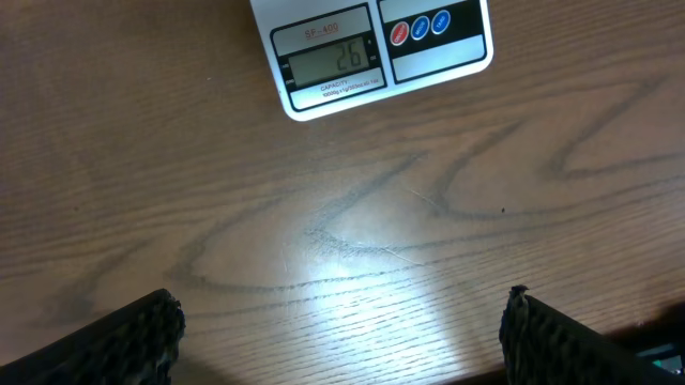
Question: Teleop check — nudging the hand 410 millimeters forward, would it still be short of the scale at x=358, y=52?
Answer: nope

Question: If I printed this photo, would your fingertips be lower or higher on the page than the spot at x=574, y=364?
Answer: higher

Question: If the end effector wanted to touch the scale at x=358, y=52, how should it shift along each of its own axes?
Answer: 9 millimeters to the right, then 54 millimeters up, then 181 millimeters forward

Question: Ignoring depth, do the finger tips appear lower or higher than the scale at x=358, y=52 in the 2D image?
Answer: lower

